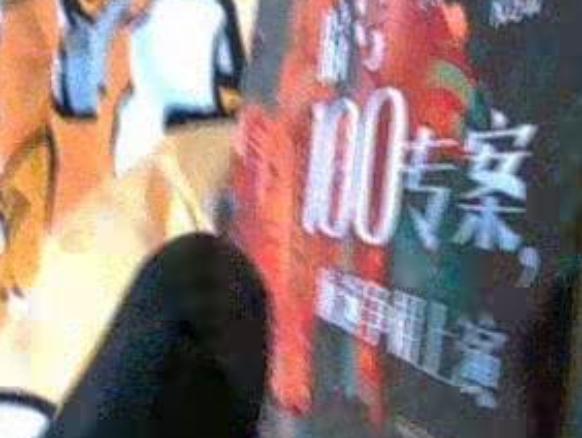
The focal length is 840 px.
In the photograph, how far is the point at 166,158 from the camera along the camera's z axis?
0.839ft

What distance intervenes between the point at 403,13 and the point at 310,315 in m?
0.057

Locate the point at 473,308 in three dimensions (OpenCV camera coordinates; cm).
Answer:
(2.0, 1.0, 9.1)

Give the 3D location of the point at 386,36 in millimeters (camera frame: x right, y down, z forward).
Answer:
(15, -28, 129)

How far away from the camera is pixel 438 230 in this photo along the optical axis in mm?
102

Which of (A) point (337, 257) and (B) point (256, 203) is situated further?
(B) point (256, 203)

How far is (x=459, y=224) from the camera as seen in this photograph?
96mm

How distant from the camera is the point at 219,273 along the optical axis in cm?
8.7

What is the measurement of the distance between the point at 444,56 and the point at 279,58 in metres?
0.088

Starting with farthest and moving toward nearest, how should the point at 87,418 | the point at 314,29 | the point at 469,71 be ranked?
1. the point at 314,29
2. the point at 469,71
3. the point at 87,418

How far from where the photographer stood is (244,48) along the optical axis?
0.238 meters

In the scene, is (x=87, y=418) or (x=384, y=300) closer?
(x=87, y=418)

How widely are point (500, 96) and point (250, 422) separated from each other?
4.3 cm

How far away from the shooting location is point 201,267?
87 millimetres

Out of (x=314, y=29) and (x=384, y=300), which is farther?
(x=314, y=29)

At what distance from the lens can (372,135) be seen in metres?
0.130

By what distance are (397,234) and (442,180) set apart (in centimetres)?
1.6

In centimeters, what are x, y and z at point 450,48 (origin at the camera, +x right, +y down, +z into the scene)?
(2.0, -2.1, 10.5)

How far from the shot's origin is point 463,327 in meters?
0.092

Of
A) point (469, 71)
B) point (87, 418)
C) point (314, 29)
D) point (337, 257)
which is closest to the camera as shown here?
point (87, 418)

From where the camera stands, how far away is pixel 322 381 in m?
0.142

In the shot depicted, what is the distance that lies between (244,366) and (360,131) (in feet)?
0.197

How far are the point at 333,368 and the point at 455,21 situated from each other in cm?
6.1
